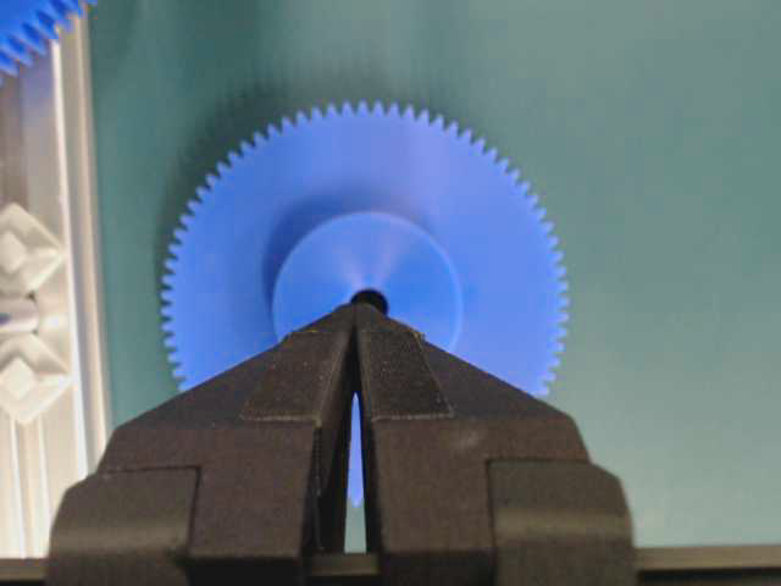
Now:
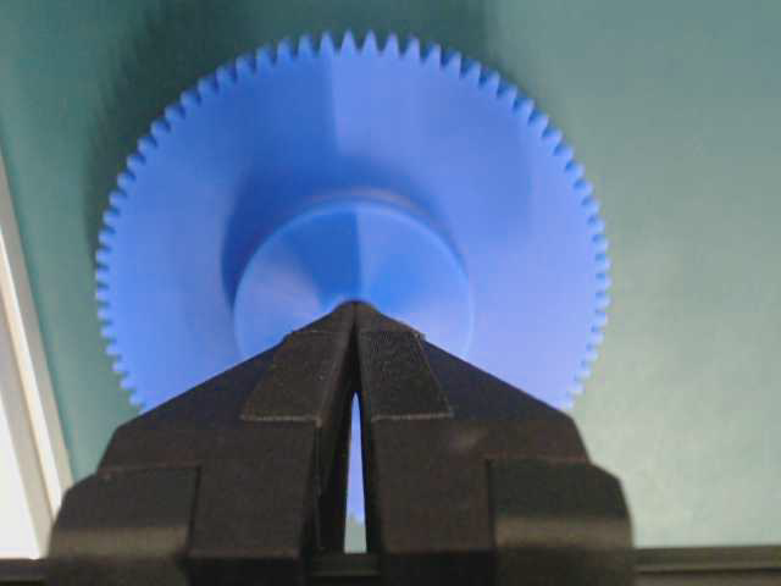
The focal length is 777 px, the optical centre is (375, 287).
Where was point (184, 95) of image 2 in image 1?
[243, 142]
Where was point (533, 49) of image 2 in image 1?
[495, 119]
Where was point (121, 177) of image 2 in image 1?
[190, 202]
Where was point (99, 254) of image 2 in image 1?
[168, 262]
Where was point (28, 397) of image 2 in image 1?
[95, 388]
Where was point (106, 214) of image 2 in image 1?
[177, 230]
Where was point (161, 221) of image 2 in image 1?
[219, 236]
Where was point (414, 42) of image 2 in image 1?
[409, 107]
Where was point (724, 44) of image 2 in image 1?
[631, 116]
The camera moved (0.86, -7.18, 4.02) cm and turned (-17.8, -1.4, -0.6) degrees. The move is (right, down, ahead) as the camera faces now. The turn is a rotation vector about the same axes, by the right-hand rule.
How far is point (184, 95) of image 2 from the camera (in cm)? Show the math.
In image 1: (243, 142)
Lens distortion: small
Corrected for the turn = (243, 142) rotated by (17.8, 1.4, 0.6) degrees = (251, -133)
Parallax in y = -133 - 95 = -228 px
Pixels from centre = -133 - 287 = -420 px
Depth = (focal length × move down - pixels from centre × move ahead) / parallax = (777 × (-7.18) - (-420) × 4.02) / (-228) = (-5578.86 - (-1688.4)) / (-228) = -3890.46 / (-228) = 17.1 cm
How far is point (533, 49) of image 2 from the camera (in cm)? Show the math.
In image 1: (495, 119)
Lens distortion: small
Corrected for the turn = (495, 119) rotated by (17.8, 1.4, 0.6) degrees = (535, -161)
Parallax in y = -161 - 49 = -210 px
Pixels from centre = -161 - 287 = -448 px
Depth = (focal length × move down - pixels from centre × move ahead) / parallax = (777 × (-7.18) - (-448) × 4.02) / (-210) = (-5578.86 - (-1800.96)) / (-210) = -3777.9 / (-210) = 18.0 cm
